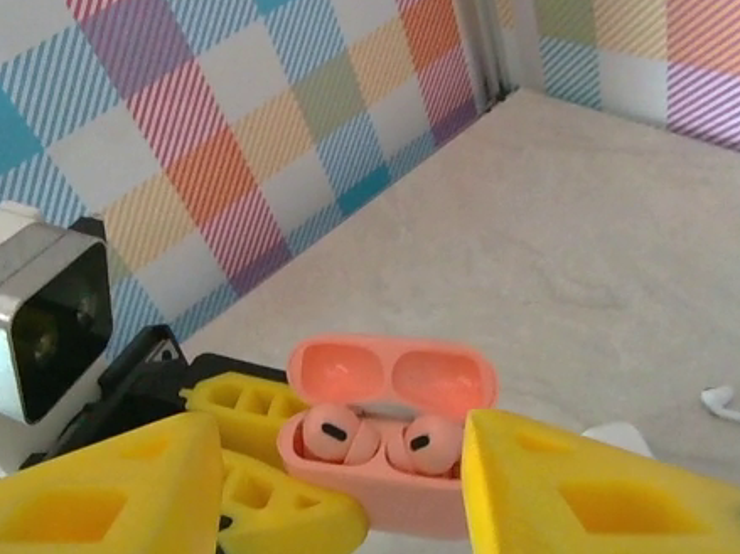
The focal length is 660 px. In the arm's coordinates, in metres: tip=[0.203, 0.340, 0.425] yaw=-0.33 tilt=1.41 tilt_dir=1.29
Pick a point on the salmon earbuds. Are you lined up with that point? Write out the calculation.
Salmon earbuds: at (371, 438)
Spot straight below the gripper: below the picture
Offset right in the picture ≈ -0.013 m
Offset up in the picture ≈ 0.051 m
Picture right, in the arm's axes = (cos(yaw), sin(yaw)) = (cos(-0.33), sin(-0.33)) = (0.946, -0.324)
Picture up, in the arm's axes = (-sin(yaw), cos(yaw)) = (0.324, 0.946)
Move = offset right · picture right + offset up · picture up = -0.013 · (0.946, -0.324) + 0.051 · (0.324, 0.946) = (0.004, 0.052) m
Goal = tip + move = (0.203, 0.340) + (0.004, 0.052) = (0.207, 0.392) m
Distance to move = √(0.004² + 0.052²) = 0.052 m
Lined up (within 0.02 m)? 0.052 ≥ 0.02, so no
